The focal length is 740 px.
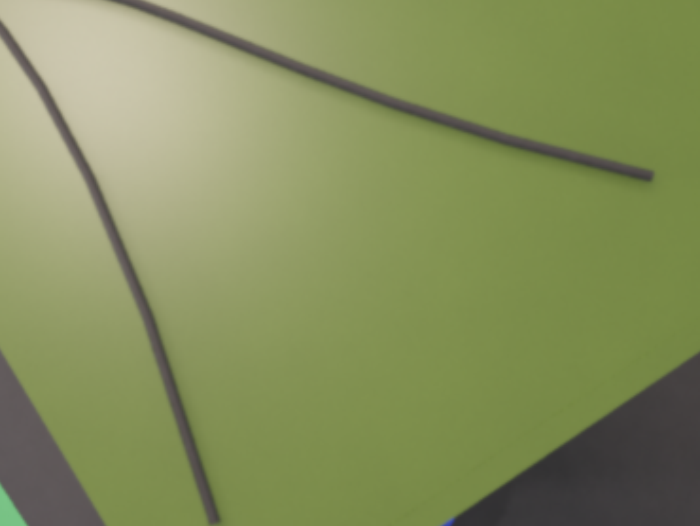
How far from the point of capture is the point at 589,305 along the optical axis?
0.210 m

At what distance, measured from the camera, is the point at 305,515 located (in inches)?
7.76

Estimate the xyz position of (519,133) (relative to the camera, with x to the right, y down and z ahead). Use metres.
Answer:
(0.049, -0.037, 0.219)

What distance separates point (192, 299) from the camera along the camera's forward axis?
207 mm

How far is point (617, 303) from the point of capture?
0.211 m

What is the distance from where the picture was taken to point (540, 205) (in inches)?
8.47

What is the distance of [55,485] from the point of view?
65.0 cm

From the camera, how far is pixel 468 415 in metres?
0.203

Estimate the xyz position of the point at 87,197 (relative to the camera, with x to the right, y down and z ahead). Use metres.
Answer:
(-0.073, -0.018, 0.212)

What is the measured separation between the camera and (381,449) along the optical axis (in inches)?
7.91

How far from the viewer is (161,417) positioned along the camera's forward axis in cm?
20.1
